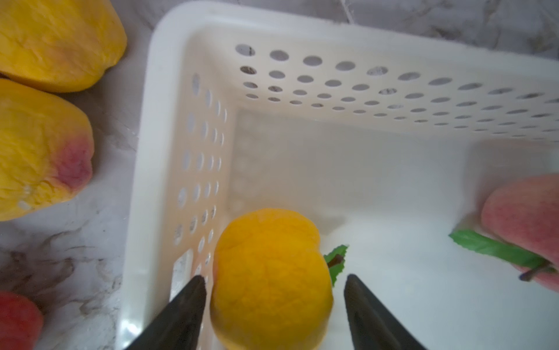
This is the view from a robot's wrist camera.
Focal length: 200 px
**To keep the part of the white basket at (451, 110) in view, which half of the photo should you cover, the right or left?**
left

**Suppose you trimmed away the right half of the picture. Would most of the white basket at (451, 110) remain?**
no

